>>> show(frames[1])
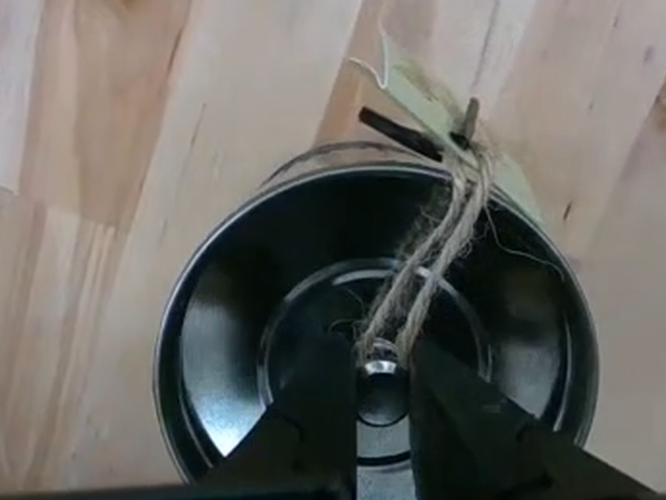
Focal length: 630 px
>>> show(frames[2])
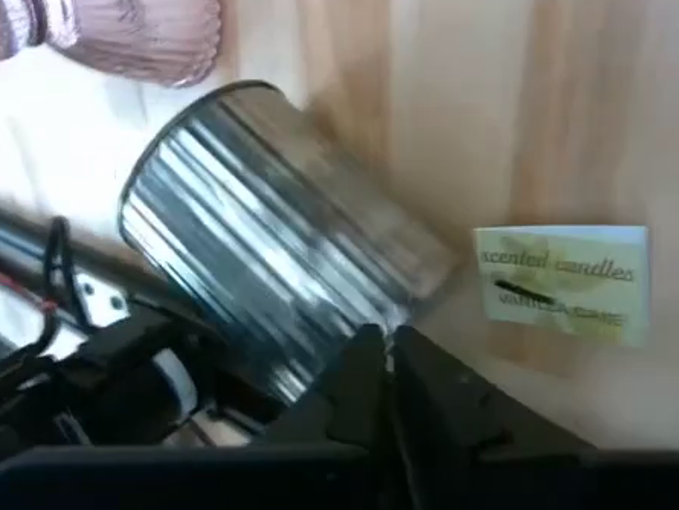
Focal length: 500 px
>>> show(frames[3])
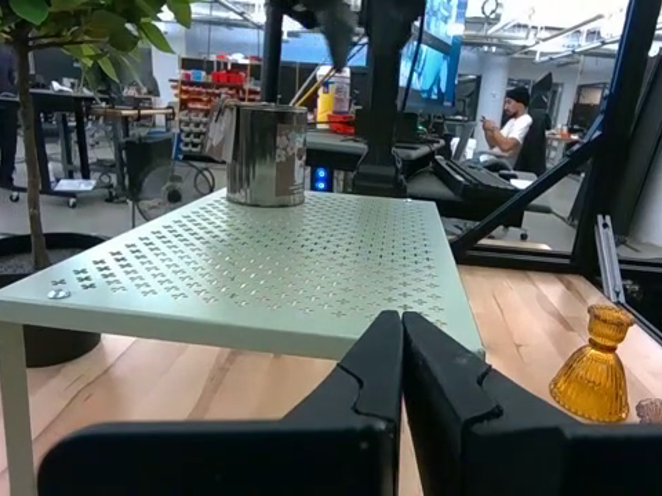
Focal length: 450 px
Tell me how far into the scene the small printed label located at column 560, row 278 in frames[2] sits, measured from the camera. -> Looks like 179 millimetres.
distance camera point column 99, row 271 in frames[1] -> It's about 202 millimetres away.
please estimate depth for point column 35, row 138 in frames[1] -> 193 millimetres from the camera.
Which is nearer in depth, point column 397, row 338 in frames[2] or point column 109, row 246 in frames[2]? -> Point column 397, row 338 in frames[2] is in front.
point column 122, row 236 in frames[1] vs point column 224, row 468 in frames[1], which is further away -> That's point column 122, row 236 in frames[1].
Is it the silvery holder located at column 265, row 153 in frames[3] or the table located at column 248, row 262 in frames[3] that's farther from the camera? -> The silvery holder lies farther out.
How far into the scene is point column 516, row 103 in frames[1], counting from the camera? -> About 197 millimetres from the camera.
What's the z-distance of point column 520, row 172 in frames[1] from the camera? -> Somewhere near 201 millimetres.
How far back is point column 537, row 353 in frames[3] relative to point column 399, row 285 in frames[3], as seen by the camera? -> Approximately 314 millimetres.
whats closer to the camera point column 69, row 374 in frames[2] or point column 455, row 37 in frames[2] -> Point column 455, row 37 in frames[2] is closer.
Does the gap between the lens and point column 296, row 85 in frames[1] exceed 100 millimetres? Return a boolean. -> True
